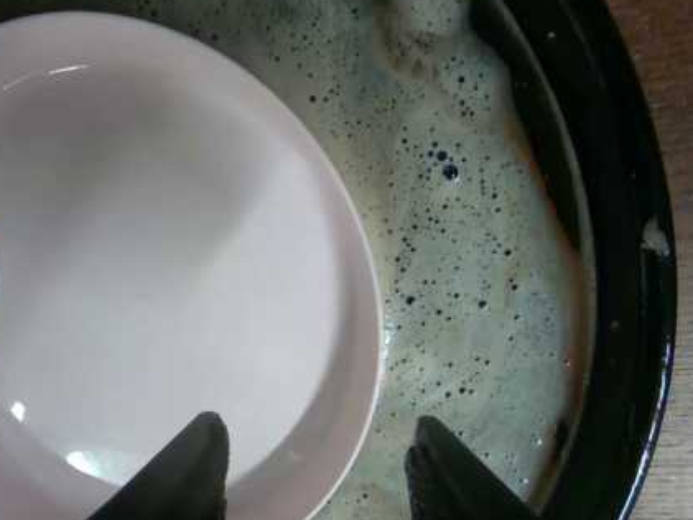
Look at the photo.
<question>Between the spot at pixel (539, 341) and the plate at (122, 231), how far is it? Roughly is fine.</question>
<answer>Close to 0.14 meters.</answer>
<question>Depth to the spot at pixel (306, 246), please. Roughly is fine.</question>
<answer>It's roughly 0.17 meters from the lens.</answer>
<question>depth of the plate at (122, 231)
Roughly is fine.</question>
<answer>Close to 0.18 meters.</answer>
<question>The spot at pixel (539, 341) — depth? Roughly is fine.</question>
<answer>Roughly 0.17 meters from the viewpoint.</answer>
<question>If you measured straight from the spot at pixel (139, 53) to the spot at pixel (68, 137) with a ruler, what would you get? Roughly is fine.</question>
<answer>Straight line: 0.04 meters.</answer>
